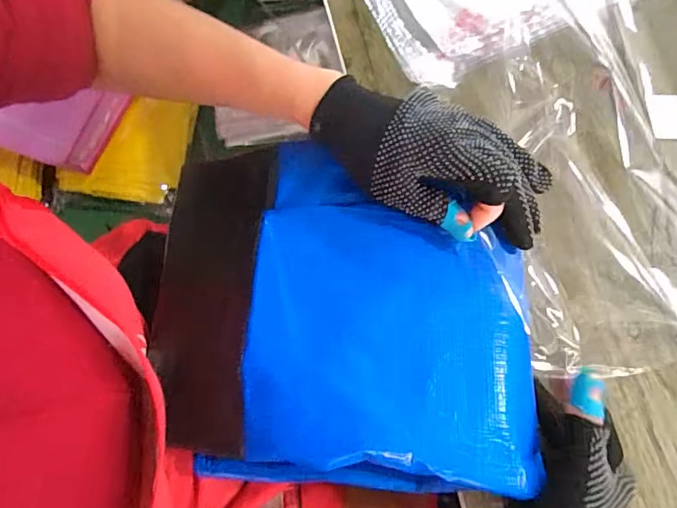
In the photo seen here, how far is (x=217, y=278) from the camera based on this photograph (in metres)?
0.398

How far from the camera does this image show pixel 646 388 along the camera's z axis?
0.383 metres

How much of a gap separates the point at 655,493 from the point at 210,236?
379 millimetres

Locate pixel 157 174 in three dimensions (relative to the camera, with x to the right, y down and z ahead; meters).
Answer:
(-0.321, -0.142, 0.884)

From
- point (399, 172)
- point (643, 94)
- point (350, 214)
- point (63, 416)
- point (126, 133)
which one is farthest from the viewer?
point (126, 133)

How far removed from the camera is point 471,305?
32.7cm

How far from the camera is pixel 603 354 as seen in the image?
382 mm

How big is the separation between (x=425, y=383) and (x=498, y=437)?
52 millimetres

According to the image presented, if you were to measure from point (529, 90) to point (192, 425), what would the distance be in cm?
34.3

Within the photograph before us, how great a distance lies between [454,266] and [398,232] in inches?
1.68

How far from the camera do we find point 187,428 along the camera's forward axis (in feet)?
1.130

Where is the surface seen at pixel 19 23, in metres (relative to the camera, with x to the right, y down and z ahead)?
(-0.193, -0.140, 0.296)

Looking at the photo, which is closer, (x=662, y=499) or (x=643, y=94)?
(x=662, y=499)

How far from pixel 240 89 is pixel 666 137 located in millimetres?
344

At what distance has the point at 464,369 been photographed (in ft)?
1.041

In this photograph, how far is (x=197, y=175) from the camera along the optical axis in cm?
41.1

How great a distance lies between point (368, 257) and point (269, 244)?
7.0 centimetres

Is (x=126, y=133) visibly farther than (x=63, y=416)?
Yes

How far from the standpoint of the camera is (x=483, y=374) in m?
0.316

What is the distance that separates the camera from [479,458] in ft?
0.991

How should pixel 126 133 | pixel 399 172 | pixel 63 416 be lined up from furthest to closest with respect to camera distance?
pixel 126 133
pixel 399 172
pixel 63 416

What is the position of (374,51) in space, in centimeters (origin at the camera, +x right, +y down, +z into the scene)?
(3.4, -19.2, 47.2)

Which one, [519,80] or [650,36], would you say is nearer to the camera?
[519,80]
